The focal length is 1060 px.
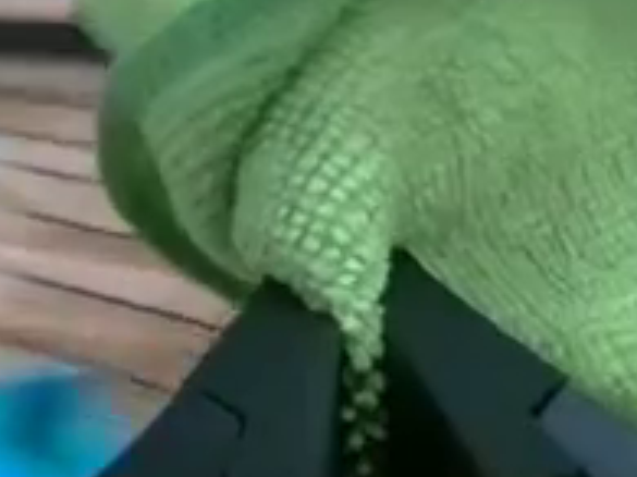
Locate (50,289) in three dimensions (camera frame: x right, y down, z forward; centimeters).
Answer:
(-11.8, 2.2, 46.3)

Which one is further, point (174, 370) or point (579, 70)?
point (174, 370)

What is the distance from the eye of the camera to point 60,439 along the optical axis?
38.8cm

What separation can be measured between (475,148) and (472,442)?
0.048 metres

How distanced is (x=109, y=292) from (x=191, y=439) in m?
0.390

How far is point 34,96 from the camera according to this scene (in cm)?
51.5

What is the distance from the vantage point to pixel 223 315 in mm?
426

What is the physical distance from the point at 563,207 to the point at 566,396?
42 mm

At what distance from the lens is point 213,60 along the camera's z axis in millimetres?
107

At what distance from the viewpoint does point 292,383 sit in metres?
0.077

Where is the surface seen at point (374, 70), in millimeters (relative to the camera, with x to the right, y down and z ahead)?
(6, -17, 109)

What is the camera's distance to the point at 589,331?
11.3cm

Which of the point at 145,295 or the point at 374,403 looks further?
the point at 145,295

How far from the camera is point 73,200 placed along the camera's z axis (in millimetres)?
478

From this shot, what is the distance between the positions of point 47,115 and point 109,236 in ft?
0.274

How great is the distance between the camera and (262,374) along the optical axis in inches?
3.08

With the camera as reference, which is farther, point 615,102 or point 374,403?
point 615,102
